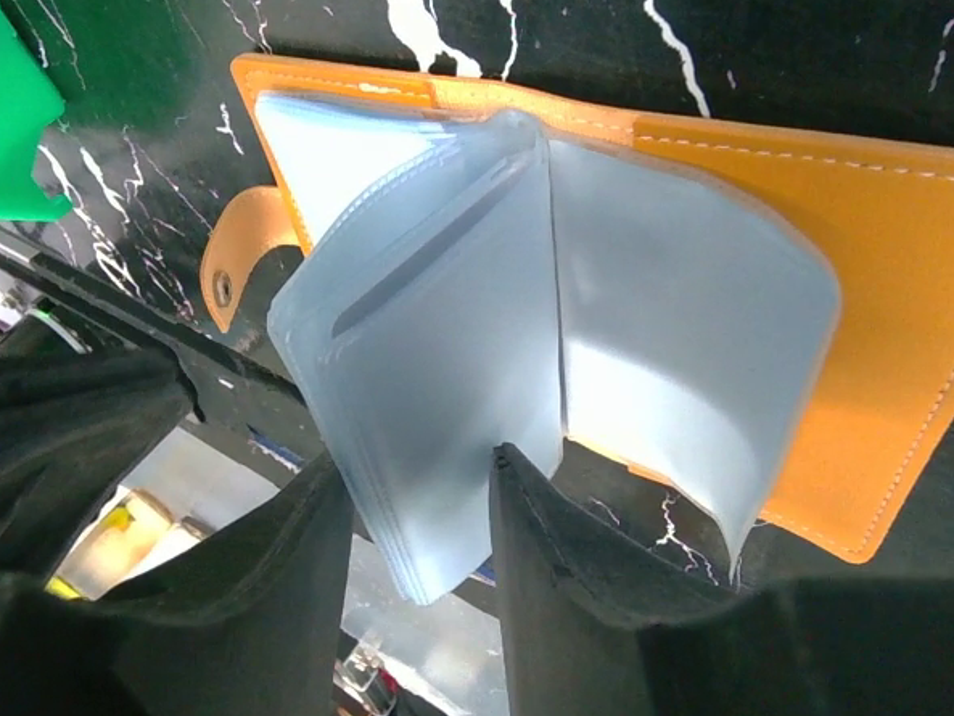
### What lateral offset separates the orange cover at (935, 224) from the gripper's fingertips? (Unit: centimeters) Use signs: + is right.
7

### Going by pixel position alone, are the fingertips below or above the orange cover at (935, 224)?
below

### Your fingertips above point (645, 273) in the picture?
no

